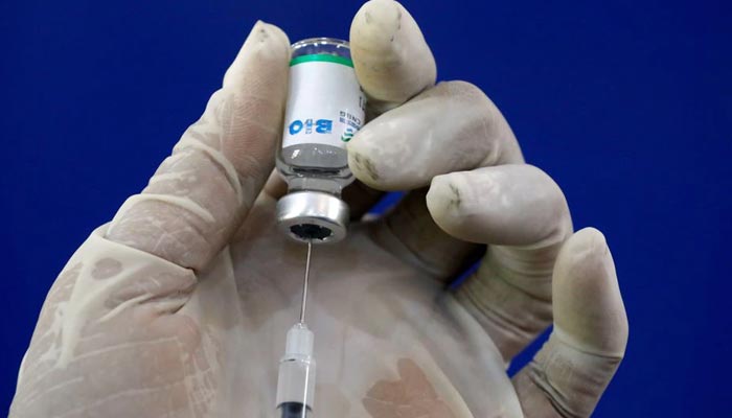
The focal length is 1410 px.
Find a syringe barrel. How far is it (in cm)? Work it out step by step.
Location: (296, 375)
Opposite edges: (293, 417), (300, 324)
Span in pixels = sqrt((300 - 293)^2 + (417 - 324)^2) = 93 px
Real span ≈ 1.6 cm
Distance = focal length * real span / span in pixels = 1410 * 1.6 / 93 = 24.3 cm
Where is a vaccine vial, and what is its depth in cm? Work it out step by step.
Location: (318, 140)
Opposite edges: (312, 240), (326, 38)
Span in pixels = sqrt((326 - 312)^2 + (240 - 38)^2) = 202 px
Real span ≈ 3.7 cm
Distance = focal length * real span / span in pixels = 1410 * 3.7 / 202 = 25.8 cm
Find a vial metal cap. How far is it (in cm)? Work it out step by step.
Location: (313, 216)
Opposite edges: (277, 211), (347, 223)
Span in pixels = sqrt((347 - 277)^2 + (223 - 211)^2) = 71 px
Real span ≈ 1.3 cm
Distance = focal length * real span / span in pixels = 1410 * 1.3 / 71 = 25.8 cm
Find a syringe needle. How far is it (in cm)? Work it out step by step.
Location: (305, 283)
Opposite edges: (301, 323), (310, 241)
Span in pixels = sqrt((310 - 301)^2 + (323 - 241)^2) = 82 px
Real span ≈ 1.5 cm
Distance = focal length * real span / span in pixels = 1410 * 1.5 / 82 = 25.8 cm
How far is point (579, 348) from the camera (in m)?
0.259
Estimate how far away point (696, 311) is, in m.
0.341
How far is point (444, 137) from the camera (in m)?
0.254
